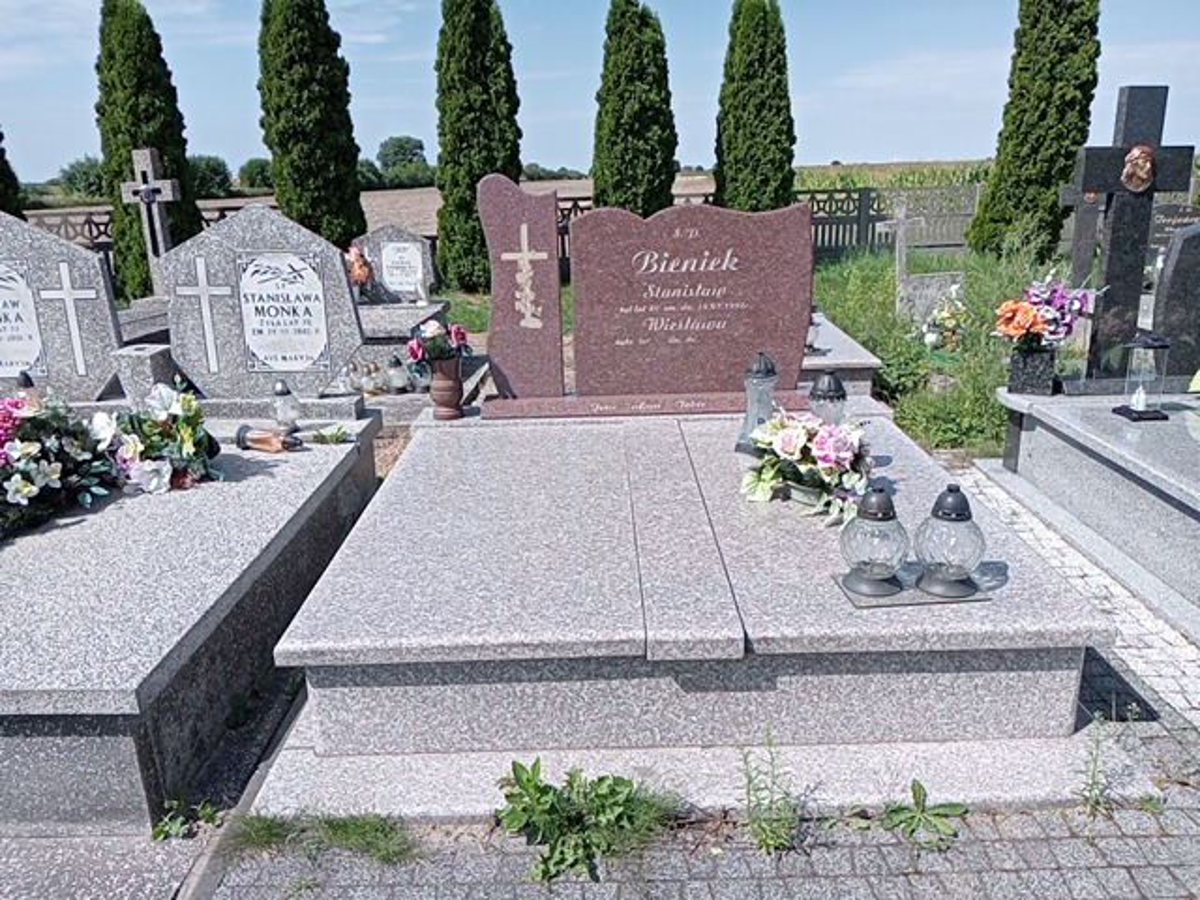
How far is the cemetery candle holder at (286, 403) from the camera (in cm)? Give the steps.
Edges: (283, 379), (285, 429)
True size ≈ 19.8 cm
Apparent size = √((285 − 283)² + (429 − 379)²) = 50 px
Focal length ≈ 970 px
Distance = focal length × true size ÷ apparent size = 970 × 19.8 ÷ 50 = 384.1 cm
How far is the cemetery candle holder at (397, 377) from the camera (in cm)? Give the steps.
Edges: (393, 354), (401, 394)
True size ≈ 24.2 cm
Apparent size = √((401 − 393)² + (394 − 354)²) = 41 px
Distance = focal length × true size ÷ apparent size = 970 × 24.2 ÷ 41 = 572.5 cm
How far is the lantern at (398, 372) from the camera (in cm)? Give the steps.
Edges: (393, 354), (401, 394)
True size ≈ 24.2 cm
Apparent size = √((401 − 393)² + (394 − 354)²) = 41 px
Distance = focal length × true size ÷ apparent size = 970 × 24.2 ÷ 41 = 572.5 cm
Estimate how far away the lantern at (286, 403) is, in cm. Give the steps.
Edges: (283, 379), (285, 429)
True size ≈ 19.8 cm
Apparent size = √((285 − 283)² + (429 − 379)²) = 50 px
Distance = focal length × true size ÷ apparent size = 970 × 19.8 ÷ 50 = 384.1 cm
